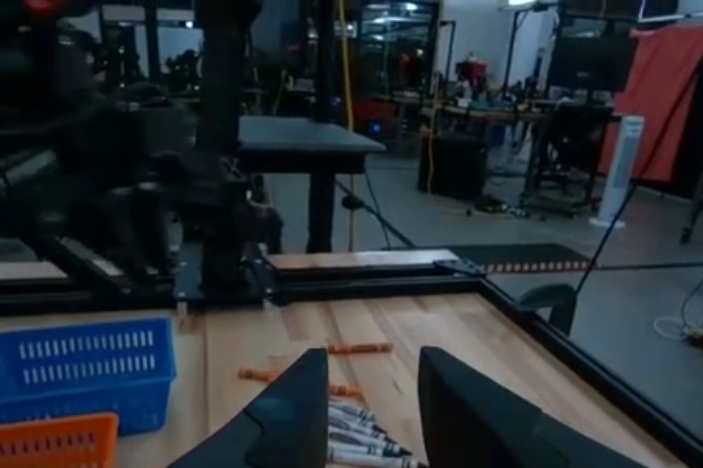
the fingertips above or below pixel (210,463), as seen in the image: above
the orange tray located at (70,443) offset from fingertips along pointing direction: 19.3 cm
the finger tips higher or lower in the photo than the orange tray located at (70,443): higher
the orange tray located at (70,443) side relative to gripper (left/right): left
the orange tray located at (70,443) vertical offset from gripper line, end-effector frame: 17.4 cm down
